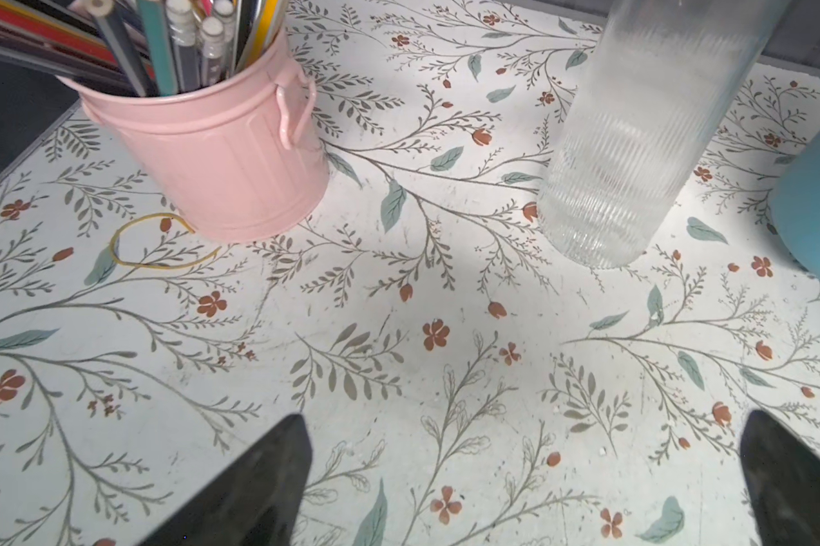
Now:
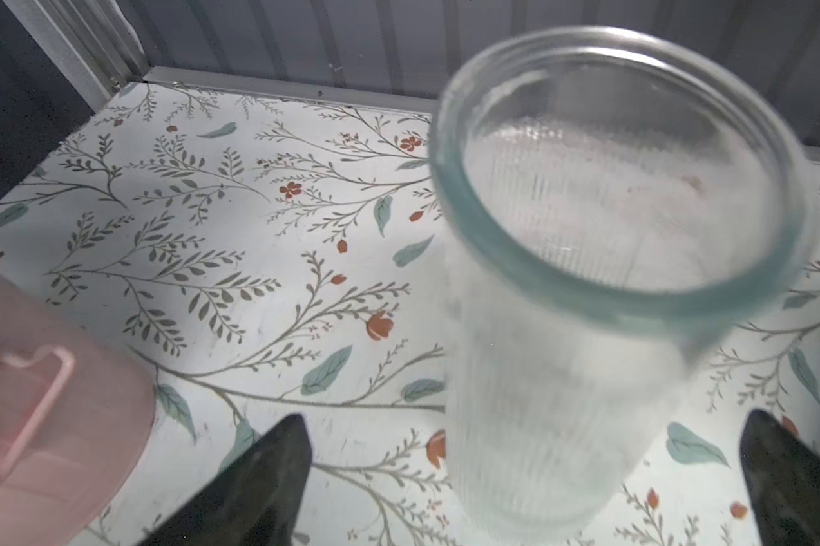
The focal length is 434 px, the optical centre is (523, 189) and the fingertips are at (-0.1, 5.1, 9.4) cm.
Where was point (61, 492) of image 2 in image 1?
[296, 188]
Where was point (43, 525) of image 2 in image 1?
[282, 208]
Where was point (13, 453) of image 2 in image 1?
[297, 135]
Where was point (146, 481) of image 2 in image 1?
[333, 205]
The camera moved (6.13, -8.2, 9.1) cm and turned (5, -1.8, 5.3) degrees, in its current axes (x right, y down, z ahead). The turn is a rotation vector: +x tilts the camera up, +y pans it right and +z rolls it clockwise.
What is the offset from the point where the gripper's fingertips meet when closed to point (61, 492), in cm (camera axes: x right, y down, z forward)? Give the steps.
In image 1: (296, 188)
Lens distortion: small
Without the rotation = (296, 188) rotated by (-5, 1.8, -5.3) degrees = (314, 246)
Parallax in x = 314 − 61 = 253 px
Pixels from centre = 314 − 523 = -209 px
Depth = (focal length × move right − pixels from centre × move ahead) / parallax = (434 × 6.13 − (-209) × 9.1) / 253 = (2660.42 − (-1901.9)) / 253 = 4562.32 / 253 = 18.0 cm
Right of the camera ≈ -19.2 cm
Down from the camera ≈ 11.8 cm
Offset = (right, down, depth) − fingertips = (-19.2, 11.8, 18.0) − (-0.1, 5.1, 9.4) = (-19.1, 6.7, 8.6) cm
Would closing now pinch that exact spot? no
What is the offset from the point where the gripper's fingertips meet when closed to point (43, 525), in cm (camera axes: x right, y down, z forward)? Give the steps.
In image 1: (282, 208)
Lens distortion: small
Without the rotation = (282, 208) rotated by (-5, 1.8, -5.3) degrees = (302, 267)
Parallax in x = 302 − 43 = 259 px
Pixels from centre = 302 − 523 = -221 px
Depth = (focal length × move right − pixels from centre × move ahead) / parallax = (434 × 6.13 − (-221) × 9.1) / 259 = (2660.42 − (-2011.1)) / 259 = 4671.52 / 259 = 18.0 cm
Right of the camera ≈ -20.0 cm
Down from the camera ≈ 13.1 cm
Offset = (right, down, depth) − fingertips = (-20.0, 13.1, 18.0) − (-0.1, 5.1, 9.4) = (-19.9, 8.0, 8.6) cm
Would closing now pinch that exact spot? no
